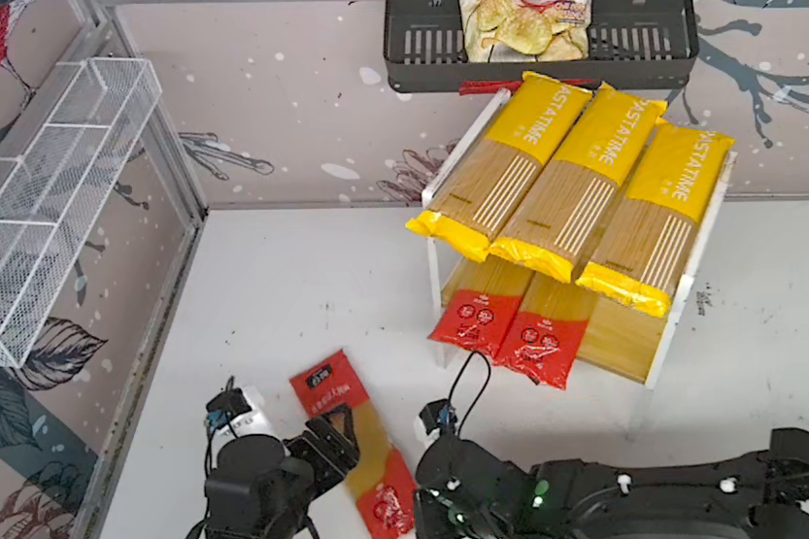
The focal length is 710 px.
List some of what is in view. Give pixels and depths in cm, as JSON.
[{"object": "wooden two-tier shelf rack", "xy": [432, 182], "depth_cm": 75.9}, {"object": "black wire hanging basket", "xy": [643, 34], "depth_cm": 96.0}]
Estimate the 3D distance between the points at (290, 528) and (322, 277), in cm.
56.1
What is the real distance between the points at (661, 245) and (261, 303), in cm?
67.7
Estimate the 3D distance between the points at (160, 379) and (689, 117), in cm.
91.5
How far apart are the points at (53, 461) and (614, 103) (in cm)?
83.9
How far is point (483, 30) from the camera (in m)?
0.896
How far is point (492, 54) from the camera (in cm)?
89.5
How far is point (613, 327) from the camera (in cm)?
87.7
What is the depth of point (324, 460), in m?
0.714
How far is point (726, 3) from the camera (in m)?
1.011
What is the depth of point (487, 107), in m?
0.844
